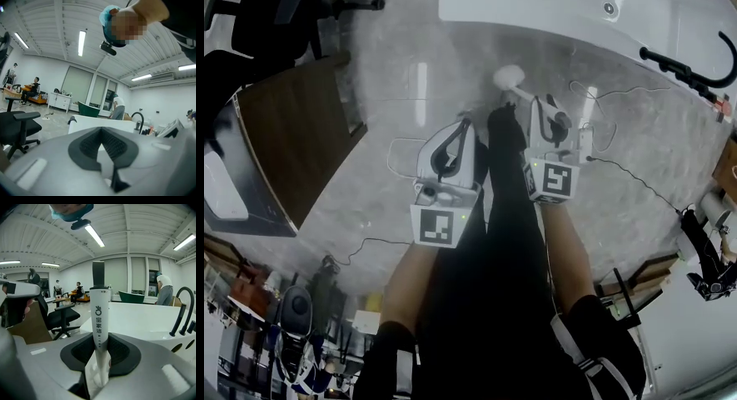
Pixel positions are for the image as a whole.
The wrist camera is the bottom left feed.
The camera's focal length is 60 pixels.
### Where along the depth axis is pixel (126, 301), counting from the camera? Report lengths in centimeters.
I'd say 229.9 centimeters.

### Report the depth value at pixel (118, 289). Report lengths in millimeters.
It's roughly 2945 millimeters from the lens.

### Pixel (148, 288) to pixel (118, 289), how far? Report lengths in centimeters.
They're about 148.6 centimeters apart.

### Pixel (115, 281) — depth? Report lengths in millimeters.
About 2906 millimeters from the camera.

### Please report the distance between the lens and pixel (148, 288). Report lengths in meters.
2.207 meters, roughly.

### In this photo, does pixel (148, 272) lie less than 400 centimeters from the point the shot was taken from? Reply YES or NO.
YES

